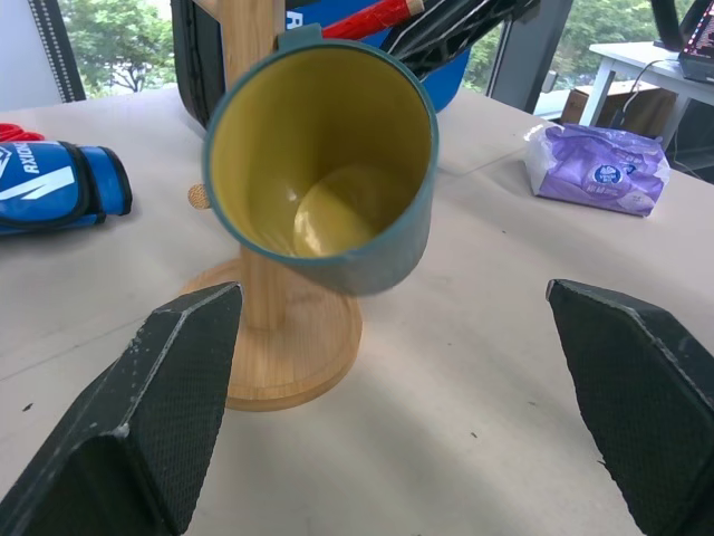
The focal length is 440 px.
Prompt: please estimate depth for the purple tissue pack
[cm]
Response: 42.2 cm

